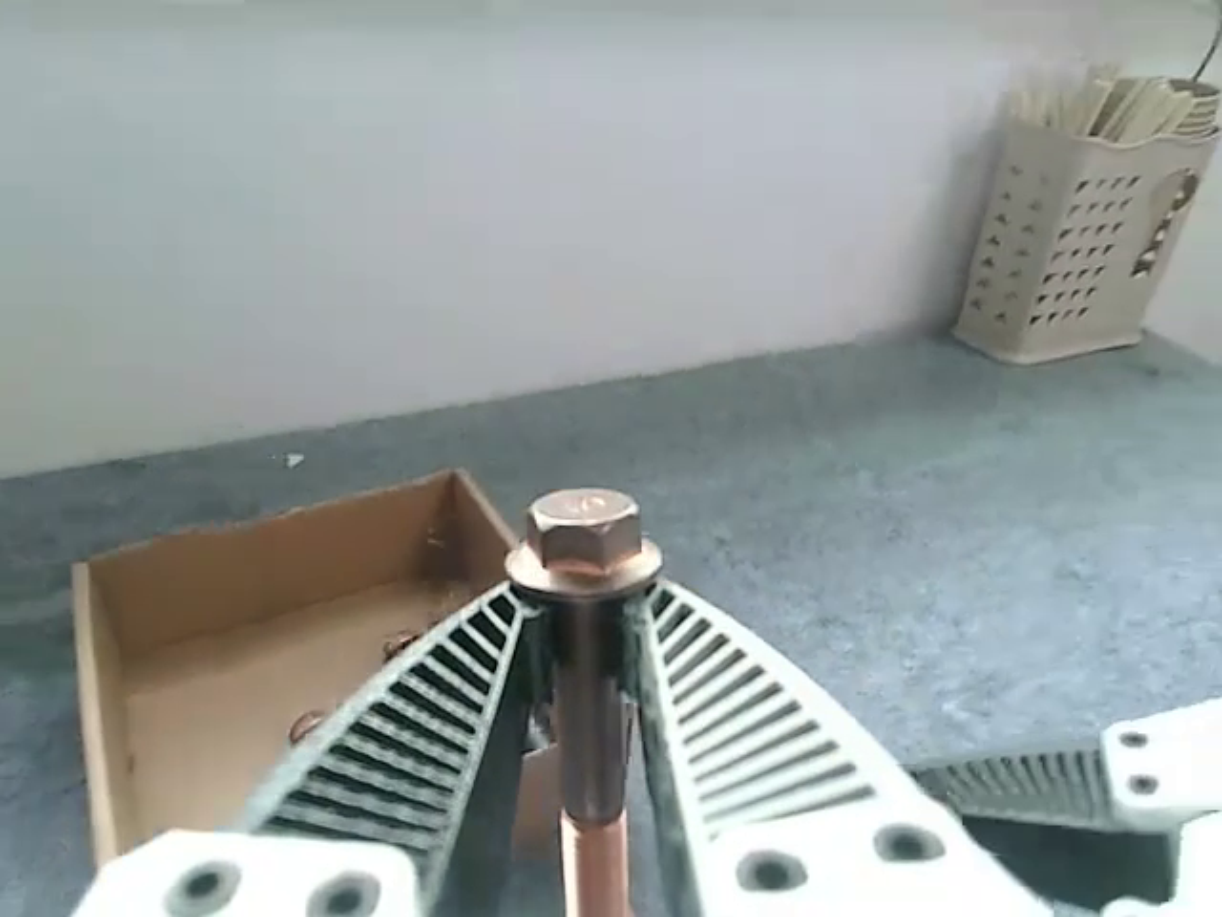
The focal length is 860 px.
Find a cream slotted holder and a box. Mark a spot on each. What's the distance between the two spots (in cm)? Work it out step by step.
Cream slotted holder: pixel (1089, 211), depth ≈ 57.1 cm
Box: pixel (222, 631), depth ≈ 36.0 cm
Difference across the image ≈ 53.2 cm
Depth difference = 57.1 - 36.0 = 21.1 cm
Straight-line distance = √(difference across the image² + depth difference²) = √(53.2² + 21.1²) = 57.2 cm
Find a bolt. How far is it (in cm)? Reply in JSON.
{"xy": [583, 530], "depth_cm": 11.1}
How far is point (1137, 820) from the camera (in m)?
0.144
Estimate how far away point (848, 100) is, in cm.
52.1
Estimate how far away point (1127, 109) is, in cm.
58.9
